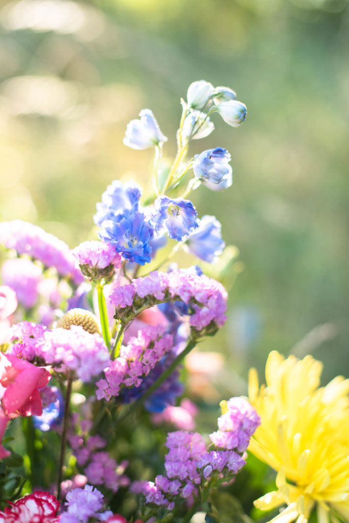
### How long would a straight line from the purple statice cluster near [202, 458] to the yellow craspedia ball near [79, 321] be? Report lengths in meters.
Approx. 0.11 m.

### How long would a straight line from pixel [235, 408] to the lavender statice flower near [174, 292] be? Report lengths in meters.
Approx. 0.08 m.

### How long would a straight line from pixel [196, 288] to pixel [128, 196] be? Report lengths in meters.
Approx. 0.08 m.

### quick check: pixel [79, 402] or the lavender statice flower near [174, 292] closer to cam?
The lavender statice flower near [174, 292].

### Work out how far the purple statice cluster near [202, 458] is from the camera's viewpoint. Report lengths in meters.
Approx. 0.39 m.

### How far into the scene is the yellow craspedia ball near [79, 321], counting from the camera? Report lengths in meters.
Approx. 0.42 m.

